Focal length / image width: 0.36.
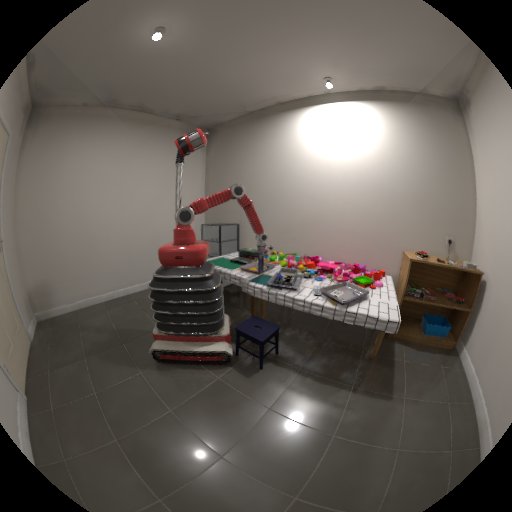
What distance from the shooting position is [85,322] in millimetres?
1294

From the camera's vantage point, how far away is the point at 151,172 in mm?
2115

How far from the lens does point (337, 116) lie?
151.0 cm

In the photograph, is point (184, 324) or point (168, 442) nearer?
point (168, 442)

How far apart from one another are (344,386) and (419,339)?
3.111ft

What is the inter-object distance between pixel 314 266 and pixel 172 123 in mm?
2875

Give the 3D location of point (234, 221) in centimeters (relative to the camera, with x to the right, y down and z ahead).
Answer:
(-31.7, -50.8, 266.7)

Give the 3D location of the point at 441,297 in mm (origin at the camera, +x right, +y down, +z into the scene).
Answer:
(1725, 386, 1057)

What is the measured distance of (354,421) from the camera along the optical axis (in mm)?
620

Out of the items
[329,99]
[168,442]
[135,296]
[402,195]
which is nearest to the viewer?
[168,442]

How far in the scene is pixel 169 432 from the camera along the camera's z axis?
22.16 inches

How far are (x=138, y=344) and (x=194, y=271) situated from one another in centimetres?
92.1

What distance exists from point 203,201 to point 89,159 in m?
1.878

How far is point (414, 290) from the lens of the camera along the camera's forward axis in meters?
1.144

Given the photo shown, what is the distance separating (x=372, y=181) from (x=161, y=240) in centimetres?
279.5

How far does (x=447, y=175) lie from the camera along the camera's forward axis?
37.99 inches

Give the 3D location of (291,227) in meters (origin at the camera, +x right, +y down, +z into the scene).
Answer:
(0.423, -0.340, 2.151)

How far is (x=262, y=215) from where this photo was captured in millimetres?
2362

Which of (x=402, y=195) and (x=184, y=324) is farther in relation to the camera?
(x=402, y=195)

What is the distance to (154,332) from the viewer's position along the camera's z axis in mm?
1121

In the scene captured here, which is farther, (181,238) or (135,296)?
(135,296)

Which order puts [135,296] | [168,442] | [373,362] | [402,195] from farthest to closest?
[135,296], [402,195], [373,362], [168,442]

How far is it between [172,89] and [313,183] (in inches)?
80.63
